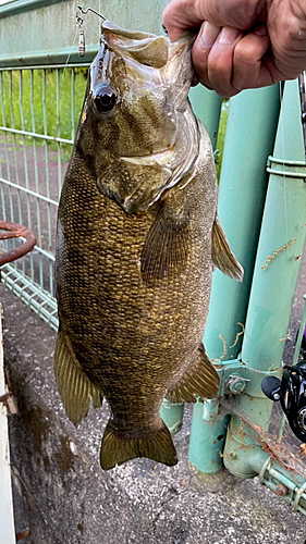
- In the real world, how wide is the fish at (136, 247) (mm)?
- 153 mm or so.
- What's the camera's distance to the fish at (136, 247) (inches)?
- About 21.6 in from the camera.
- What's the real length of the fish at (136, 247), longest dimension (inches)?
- 14.8 in, roughly.
